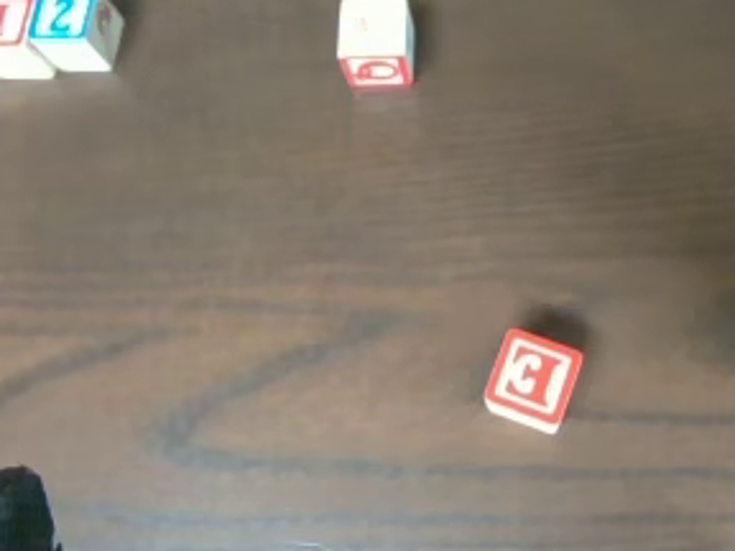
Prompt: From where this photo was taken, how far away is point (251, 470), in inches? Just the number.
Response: 13.8

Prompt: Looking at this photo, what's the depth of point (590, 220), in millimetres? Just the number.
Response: 353

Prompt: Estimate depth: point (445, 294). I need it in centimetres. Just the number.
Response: 35.5

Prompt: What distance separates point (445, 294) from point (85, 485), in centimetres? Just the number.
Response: 17.0

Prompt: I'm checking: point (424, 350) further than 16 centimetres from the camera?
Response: yes

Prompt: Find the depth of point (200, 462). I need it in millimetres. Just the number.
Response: 356

